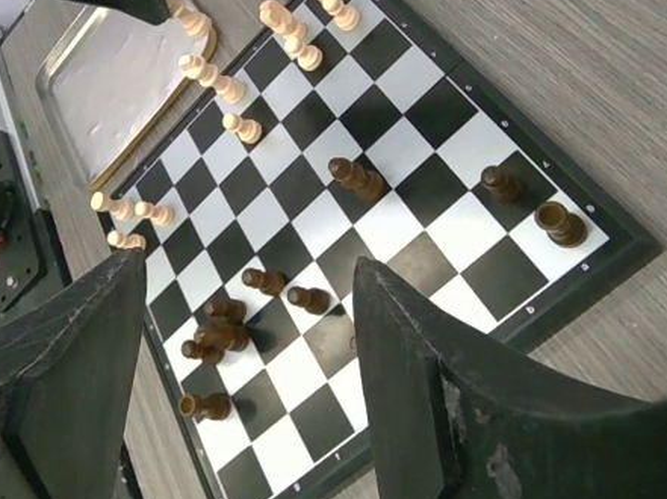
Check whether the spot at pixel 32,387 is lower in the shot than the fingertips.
yes

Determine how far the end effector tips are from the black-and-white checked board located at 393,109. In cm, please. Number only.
26.2

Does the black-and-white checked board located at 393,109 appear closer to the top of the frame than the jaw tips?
yes

